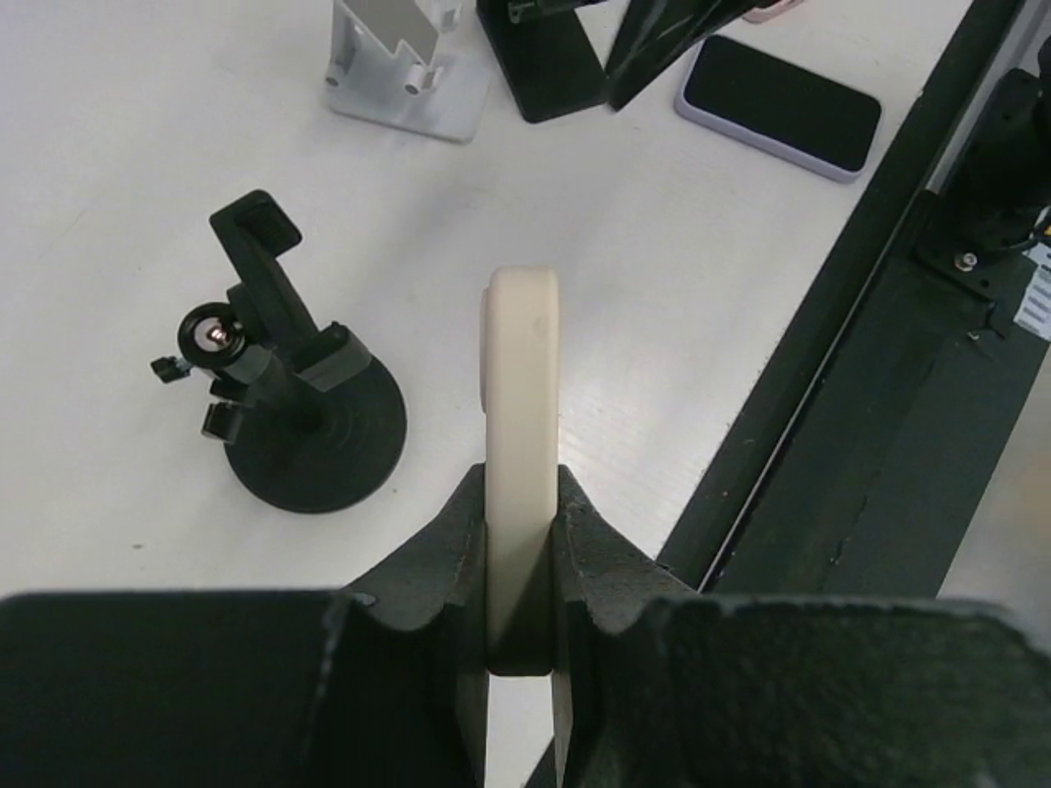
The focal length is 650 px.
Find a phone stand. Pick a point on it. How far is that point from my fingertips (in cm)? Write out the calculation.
Where the fingertips would meet: at (521, 478), depth ≈ 14.9 cm
Phone stand: at (388, 77), depth ≈ 46.3 cm
Forward = object depth − fingertip depth = 46.3 − 14.9 = 31.4 cm
Right of the fingertips ≈ -10.0 cm
Down from the fingertips ≈ -25.3 cm
Distance = √(forward² + right² + down²) = √(31.4² + (-10.0)² + (-25.3)²) = 41.5 cm
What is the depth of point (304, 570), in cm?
38.9
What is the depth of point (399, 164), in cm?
45.5
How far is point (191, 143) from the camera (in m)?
0.445
